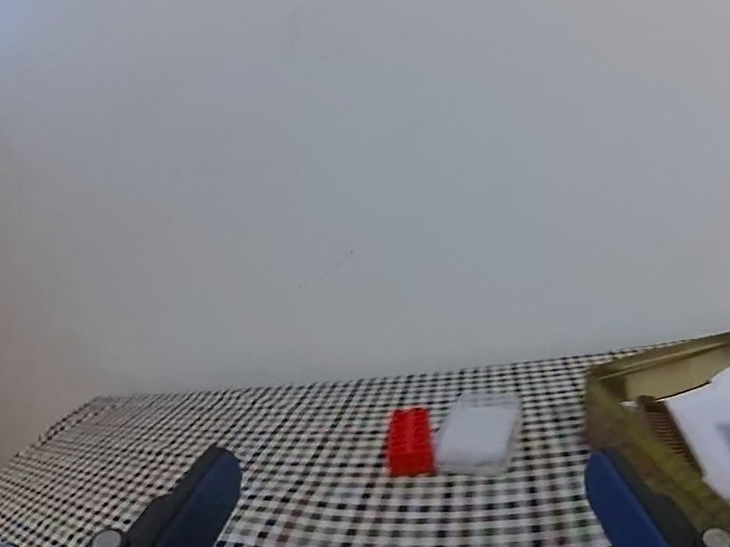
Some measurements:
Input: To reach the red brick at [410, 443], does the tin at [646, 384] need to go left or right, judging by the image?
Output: left
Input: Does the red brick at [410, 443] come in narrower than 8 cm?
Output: yes
